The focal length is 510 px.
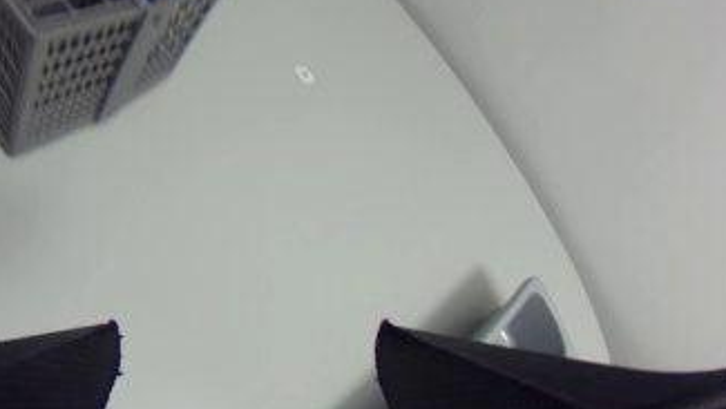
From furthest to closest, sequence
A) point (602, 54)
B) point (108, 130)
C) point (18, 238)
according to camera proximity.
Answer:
point (602, 54)
point (108, 130)
point (18, 238)

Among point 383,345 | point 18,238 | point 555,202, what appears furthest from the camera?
point 555,202

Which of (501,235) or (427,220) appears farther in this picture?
(501,235)

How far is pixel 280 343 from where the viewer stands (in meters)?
0.321

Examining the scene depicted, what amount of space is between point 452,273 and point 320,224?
149 mm

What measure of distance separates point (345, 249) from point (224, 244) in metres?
0.103

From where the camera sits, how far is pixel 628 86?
544mm

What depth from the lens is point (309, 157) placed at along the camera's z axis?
0.411m

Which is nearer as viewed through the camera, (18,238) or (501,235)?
(18,238)

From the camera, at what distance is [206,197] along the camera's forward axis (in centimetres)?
33.2

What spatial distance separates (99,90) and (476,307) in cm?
37.3

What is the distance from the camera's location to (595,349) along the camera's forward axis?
1.988ft

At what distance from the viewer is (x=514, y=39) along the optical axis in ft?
1.984

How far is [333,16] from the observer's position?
1.755ft

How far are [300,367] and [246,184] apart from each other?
135 mm

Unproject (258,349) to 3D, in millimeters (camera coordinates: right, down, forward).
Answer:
(-64, 92, 308)

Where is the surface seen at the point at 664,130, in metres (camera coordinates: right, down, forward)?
(0.372, -0.086, 0.536)

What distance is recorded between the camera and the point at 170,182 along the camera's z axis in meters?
0.319

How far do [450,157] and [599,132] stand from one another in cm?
21.3

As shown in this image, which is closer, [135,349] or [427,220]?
[135,349]

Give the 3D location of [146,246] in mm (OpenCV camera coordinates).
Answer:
(-131, 26, 289)

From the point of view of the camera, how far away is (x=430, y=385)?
87 millimetres
